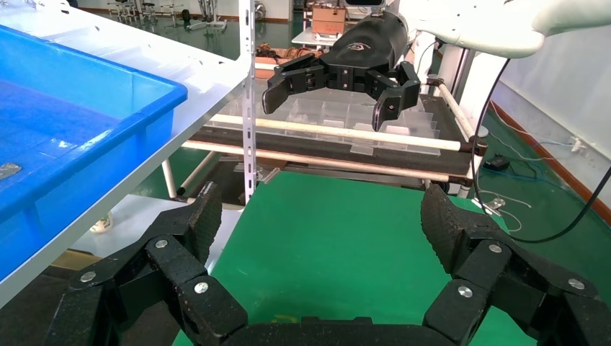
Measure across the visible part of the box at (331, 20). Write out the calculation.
Actual size ≈ 35.0 cm
Opposite edges: (313, 20), (344, 21)
Size in pixels = √((344 − 313)² + (21 − 20)²) = 31 px
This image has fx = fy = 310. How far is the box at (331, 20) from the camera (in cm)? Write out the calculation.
Distance = focal length × actual size / size in pixels = 310 × 35.0 / 31 = 350.0 cm
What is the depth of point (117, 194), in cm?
30.4
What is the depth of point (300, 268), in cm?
58.4
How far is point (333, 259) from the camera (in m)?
0.607
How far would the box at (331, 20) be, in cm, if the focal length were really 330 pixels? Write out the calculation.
Distance = focal length × actual size / size in pixels = 330 × 35.0 / 31 = 372.6 cm
